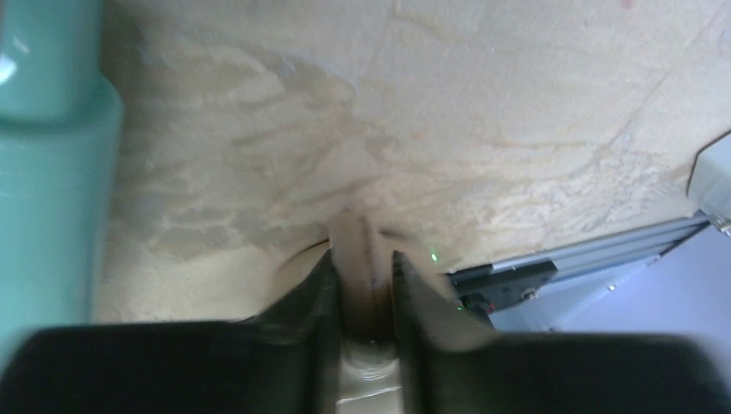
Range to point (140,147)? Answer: 10.5 cm
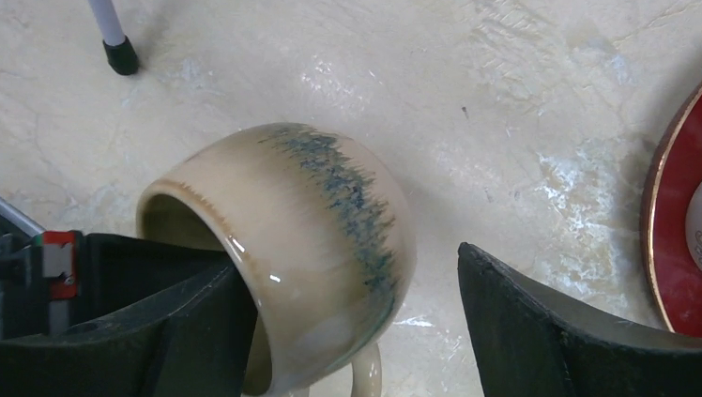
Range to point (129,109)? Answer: 32.2 cm
